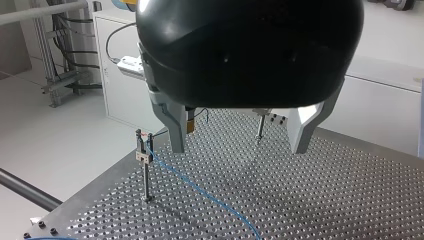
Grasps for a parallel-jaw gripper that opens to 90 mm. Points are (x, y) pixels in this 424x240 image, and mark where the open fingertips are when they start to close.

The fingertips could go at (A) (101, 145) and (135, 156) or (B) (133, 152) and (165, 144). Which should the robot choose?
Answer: B

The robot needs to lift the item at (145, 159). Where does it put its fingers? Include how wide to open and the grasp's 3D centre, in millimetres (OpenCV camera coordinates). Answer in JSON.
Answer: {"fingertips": [[128, 139], [160, 152]], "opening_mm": 72, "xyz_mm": [-130, 36, 564]}

